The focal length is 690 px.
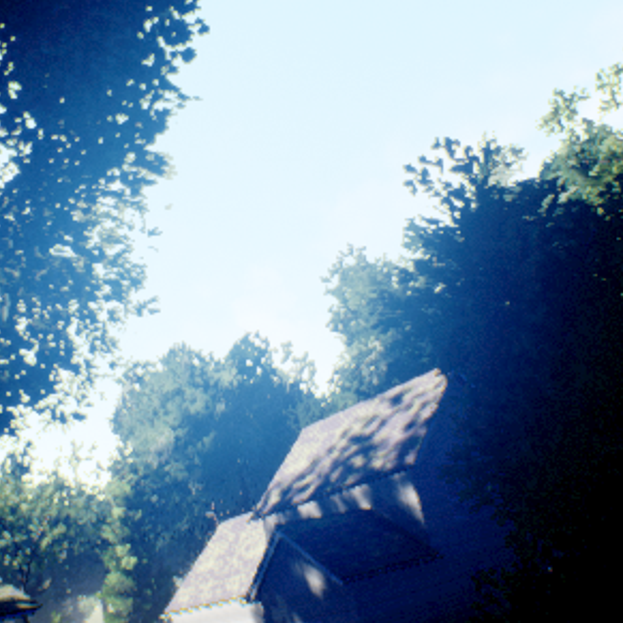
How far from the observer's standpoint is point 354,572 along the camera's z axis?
26.1 m

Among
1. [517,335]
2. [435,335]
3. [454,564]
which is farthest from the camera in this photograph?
[454,564]

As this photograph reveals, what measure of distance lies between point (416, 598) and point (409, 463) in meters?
5.04

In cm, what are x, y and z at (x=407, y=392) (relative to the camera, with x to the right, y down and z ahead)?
(475, 397, 3613)

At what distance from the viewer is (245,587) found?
38.0 meters

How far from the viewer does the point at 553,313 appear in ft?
32.3

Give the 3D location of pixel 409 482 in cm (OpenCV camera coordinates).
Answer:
(402, 707, 3054)

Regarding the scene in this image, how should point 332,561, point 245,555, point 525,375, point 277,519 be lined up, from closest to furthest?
point 525,375
point 332,561
point 277,519
point 245,555

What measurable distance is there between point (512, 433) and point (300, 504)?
26467 millimetres

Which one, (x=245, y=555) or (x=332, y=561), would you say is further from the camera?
(x=245, y=555)

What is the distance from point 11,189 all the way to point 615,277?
10.4 metres

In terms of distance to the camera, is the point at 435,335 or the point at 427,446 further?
the point at 427,446

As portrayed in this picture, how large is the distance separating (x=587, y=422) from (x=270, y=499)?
30.2 metres

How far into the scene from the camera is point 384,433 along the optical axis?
3421cm

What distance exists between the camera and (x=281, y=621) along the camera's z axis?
28.5 m

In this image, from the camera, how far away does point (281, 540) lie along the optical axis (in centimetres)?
2863

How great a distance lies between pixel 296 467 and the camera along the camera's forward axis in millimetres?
38413

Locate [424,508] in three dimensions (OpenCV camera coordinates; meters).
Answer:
(4.59, 8.05, 30.35)

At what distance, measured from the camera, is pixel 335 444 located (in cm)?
3732

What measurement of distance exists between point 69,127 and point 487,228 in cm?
677

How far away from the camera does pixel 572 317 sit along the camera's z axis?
30.6 feet

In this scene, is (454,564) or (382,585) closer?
(382,585)

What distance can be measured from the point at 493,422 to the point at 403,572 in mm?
19895
